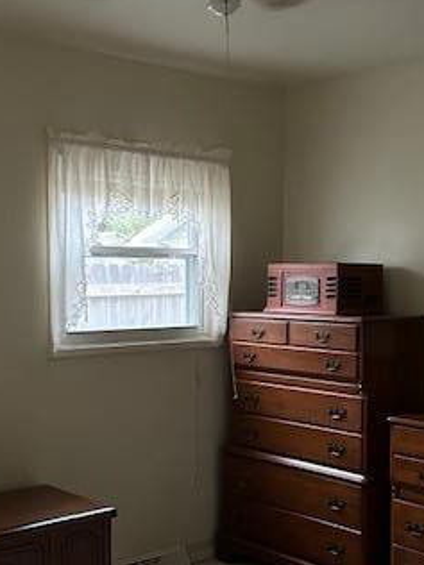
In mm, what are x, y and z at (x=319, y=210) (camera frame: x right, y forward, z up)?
(554, 4535, 371)

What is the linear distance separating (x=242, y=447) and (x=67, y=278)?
4.15 ft

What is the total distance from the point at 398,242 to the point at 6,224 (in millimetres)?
1866

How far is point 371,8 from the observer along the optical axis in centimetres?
336

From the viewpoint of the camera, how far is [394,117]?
4224 mm

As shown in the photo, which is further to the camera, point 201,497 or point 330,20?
point 201,497

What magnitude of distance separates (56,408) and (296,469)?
45.2 inches

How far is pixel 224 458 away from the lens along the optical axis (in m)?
4.28

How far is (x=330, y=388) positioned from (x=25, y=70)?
1.91m

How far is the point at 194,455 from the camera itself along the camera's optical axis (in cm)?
425

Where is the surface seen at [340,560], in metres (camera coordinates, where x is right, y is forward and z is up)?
(0.57, 3.73, -1.23)

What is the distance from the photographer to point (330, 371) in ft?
12.5

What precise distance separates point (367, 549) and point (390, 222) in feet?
5.11

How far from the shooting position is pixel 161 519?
4107 millimetres

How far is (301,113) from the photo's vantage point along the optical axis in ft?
15.2

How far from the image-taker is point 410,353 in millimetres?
3950

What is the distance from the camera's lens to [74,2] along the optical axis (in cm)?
323

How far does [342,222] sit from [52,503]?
82.1 inches

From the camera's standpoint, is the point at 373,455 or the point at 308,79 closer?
the point at 373,455

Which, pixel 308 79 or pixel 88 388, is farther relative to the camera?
pixel 308 79

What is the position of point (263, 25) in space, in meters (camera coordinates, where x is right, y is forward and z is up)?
(0.20, 3.57, 1.03)
